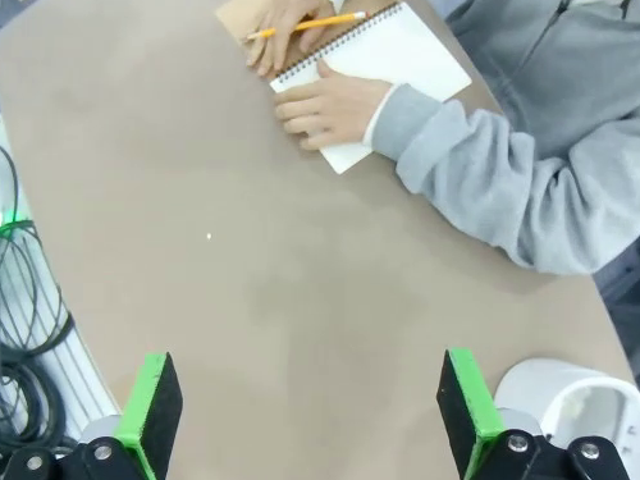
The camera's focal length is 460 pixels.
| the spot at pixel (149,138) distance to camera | 549 millimeters. |
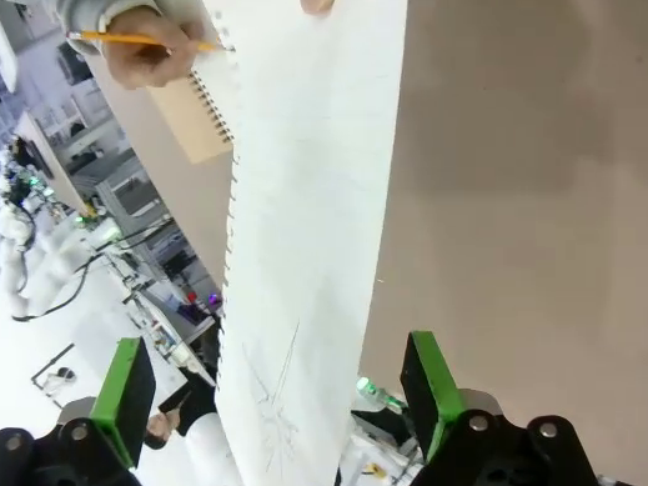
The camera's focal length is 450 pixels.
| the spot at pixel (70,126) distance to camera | 4174 millimeters. |
